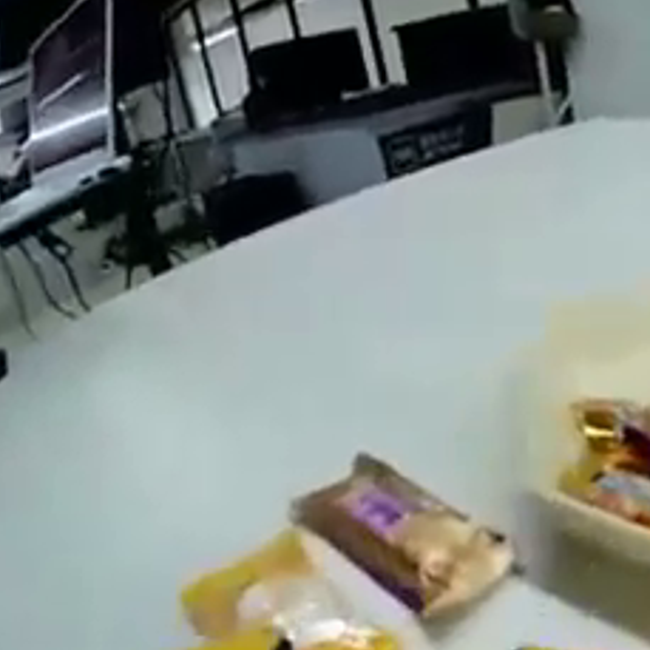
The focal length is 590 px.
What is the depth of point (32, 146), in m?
0.79
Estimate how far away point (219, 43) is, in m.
4.66
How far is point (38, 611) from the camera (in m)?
0.20
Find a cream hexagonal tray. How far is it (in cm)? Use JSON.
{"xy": [642, 347], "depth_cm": 26.7}
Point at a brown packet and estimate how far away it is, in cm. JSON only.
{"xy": [430, 554], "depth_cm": 18.3}
